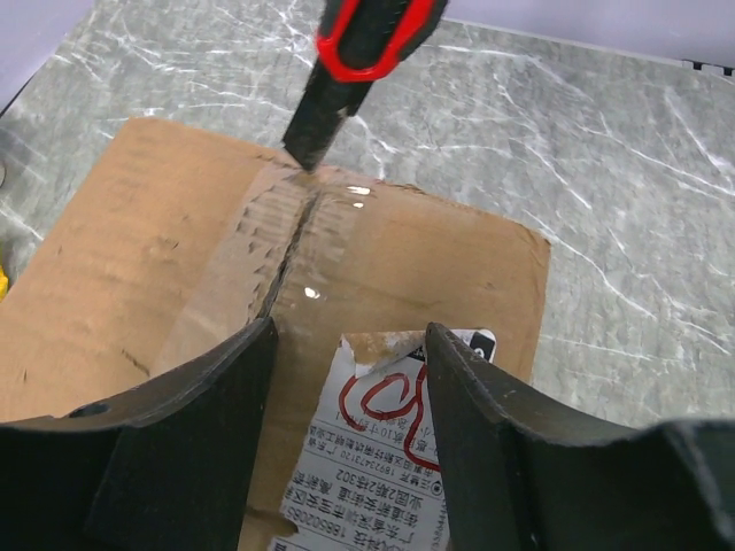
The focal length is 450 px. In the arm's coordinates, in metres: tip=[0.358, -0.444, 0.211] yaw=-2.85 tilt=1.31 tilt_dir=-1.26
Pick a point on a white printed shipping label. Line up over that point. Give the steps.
White printed shipping label: at (365, 490)
Spot straight below the gripper: (348, 333)
Gap right in the image ≈ 0.007 m
Gap up in the image ≈ -0.048 m
Image right, in the arm's axes = (cos(yaw), sin(yaw)) = (cos(-2.85), sin(-2.85)) = (-0.958, -0.287)
Image up, in the arm's axes = (-sin(yaw), cos(yaw)) = (0.287, -0.958)
Move = gap right · image right + gap up · image up = 0.007 · (-0.958, -0.287) + (-0.048) · (0.287, -0.958) = (-0.020, 0.044) m
Goal = tip + move = (0.358, -0.444) + (-0.020, 0.044) = (0.338, -0.400) m
Distance to move = √((-0.020)² + 0.044²) = 0.048 m
Lined up before moving (within 0.02 m)? 0.048 ≥ 0.02, so no
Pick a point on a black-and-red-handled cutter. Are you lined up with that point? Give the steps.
Black-and-red-handled cutter: at (365, 37)
Spot straight below the gripper: (348, 333)
Gap right in the image ≈ 0.007 m
Gap up in the image ≈ 0.075 m
Image right, in the arm's axes = (cos(yaw), sin(yaw)) = (cos(-2.85), sin(-2.85)) = (-0.958, -0.287)
Image up, in the arm's axes = (-sin(yaw), cos(yaw)) = (0.287, -0.958)
Move = gap right · image right + gap up · image up = 0.007 · (-0.958, -0.287) + 0.075 · (0.287, -0.958) = (0.015, -0.074) m
Goal = tip + move = (0.358, -0.444) + (0.015, -0.074) = (0.373, -0.518) m
Distance to move = √(0.015² + (-0.074)²) = 0.076 m
Lined up (within 0.02 m)? 0.076 ≥ 0.02, so no
